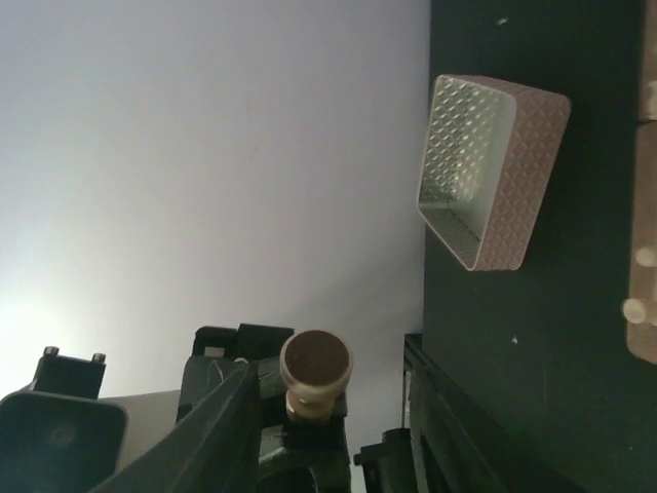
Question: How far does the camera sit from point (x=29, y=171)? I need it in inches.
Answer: 24.3 inches from the camera.

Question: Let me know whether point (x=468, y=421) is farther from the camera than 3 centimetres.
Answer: Yes.

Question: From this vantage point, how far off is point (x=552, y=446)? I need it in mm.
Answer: It's about 362 millimetres away.

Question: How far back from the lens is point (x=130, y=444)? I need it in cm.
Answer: Close to 15.4 centimetres.

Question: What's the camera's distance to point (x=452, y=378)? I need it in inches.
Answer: It's about 22.3 inches away.

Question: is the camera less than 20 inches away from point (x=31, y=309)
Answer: No.

